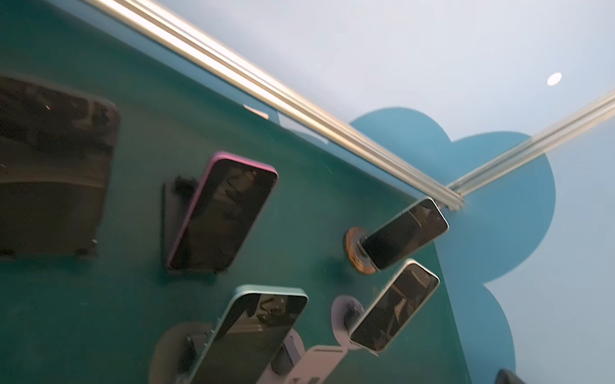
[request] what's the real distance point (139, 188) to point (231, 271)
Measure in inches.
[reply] Straight line: 5.6 inches.
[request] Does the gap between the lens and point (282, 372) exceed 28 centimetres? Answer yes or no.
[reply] yes
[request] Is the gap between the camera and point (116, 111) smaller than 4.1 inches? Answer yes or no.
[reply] no
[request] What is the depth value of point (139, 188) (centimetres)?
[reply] About 38.1 centimetres from the camera.
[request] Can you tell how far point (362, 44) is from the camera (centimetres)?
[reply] Estimated at 47.9 centimetres.
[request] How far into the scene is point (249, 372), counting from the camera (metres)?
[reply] Close to 0.271 metres.
